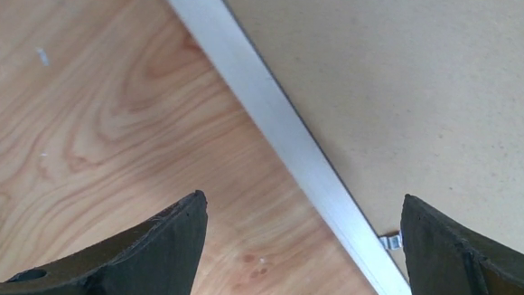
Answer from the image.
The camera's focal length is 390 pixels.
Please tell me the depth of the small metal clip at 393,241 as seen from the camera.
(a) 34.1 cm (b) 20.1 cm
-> b
